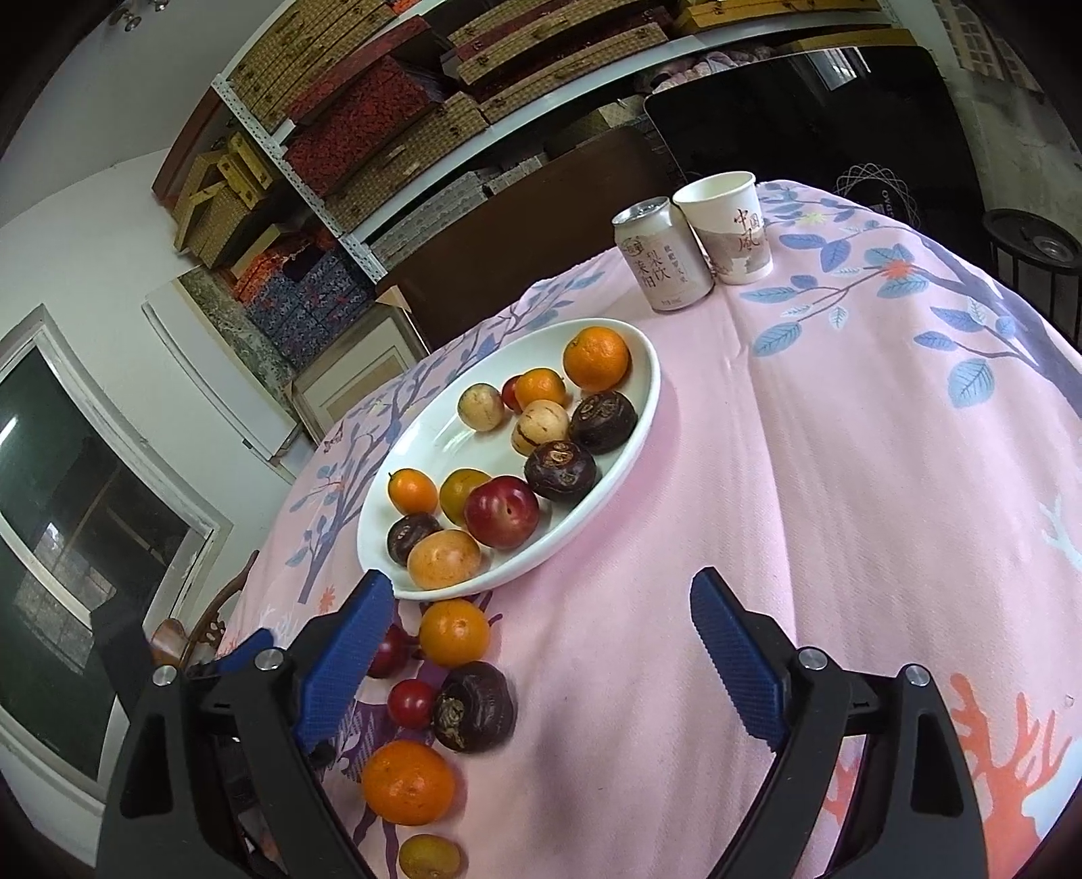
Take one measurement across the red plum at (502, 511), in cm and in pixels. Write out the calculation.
True span: about 4.0 cm
Endpoints: (476, 538), (527, 487)
Span in the image = sqrt((527 - 476)^2 + (538 - 487)^2) = 72 px
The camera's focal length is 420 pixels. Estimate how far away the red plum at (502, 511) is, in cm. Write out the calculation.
Depth = focal length * true span / span in the image = 420 * 4.0 / 72 = 23.3 cm
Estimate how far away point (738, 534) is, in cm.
17.0
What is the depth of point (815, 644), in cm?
11.7
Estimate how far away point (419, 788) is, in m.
0.135
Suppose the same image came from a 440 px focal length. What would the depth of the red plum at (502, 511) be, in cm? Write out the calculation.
Depth = focal length * true span / span in the image = 440 * 4.0 / 72 = 24.4 cm
